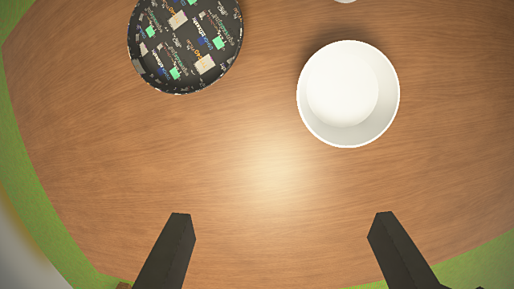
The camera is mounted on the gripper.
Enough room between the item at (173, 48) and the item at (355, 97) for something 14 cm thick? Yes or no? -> No
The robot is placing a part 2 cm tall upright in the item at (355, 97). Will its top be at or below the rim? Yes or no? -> Yes
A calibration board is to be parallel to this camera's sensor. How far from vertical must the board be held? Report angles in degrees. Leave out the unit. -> 67
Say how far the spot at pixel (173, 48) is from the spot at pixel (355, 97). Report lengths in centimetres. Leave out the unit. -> 22
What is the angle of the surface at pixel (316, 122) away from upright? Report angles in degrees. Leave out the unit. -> 21
